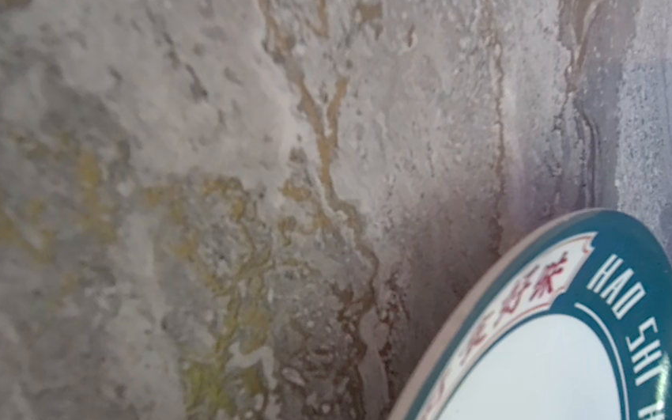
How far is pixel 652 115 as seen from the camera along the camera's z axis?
0.631ft

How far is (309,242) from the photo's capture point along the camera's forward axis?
0.306ft

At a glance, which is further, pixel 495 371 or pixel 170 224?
pixel 495 371

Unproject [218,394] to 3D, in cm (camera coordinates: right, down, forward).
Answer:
(-1.9, 2.8, 8.2)

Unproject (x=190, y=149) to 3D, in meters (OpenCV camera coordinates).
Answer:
(-0.021, -0.008, 0.079)

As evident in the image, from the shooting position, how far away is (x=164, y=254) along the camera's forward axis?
7.6 centimetres

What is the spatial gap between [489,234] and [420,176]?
30 millimetres

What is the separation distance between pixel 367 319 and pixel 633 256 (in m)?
0.083

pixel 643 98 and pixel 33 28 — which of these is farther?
pixel 643 98

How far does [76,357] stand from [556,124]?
0.129 m

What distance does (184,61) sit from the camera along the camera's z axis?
3.06 inches

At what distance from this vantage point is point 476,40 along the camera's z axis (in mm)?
122

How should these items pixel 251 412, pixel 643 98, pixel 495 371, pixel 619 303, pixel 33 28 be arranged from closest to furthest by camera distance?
pixel 33 28
pixel 251 412
pixel 495 371
pixel 619 303
pixel 643 98

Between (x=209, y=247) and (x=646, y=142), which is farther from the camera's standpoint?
(x=646, y=142)

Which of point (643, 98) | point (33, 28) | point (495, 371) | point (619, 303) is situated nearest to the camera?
point (33, 28)

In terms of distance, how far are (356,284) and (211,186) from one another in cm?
3.5

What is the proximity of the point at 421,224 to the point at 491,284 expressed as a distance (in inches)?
0.98

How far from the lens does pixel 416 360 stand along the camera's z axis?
4.48 inches

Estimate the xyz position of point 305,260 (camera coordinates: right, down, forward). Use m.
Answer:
(-0.005, 0.009, 0.093)

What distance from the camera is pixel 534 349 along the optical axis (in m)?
0.131

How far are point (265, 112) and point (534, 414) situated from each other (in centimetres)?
10.3

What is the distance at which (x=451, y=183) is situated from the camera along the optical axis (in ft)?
0.389

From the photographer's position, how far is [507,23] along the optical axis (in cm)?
13.0
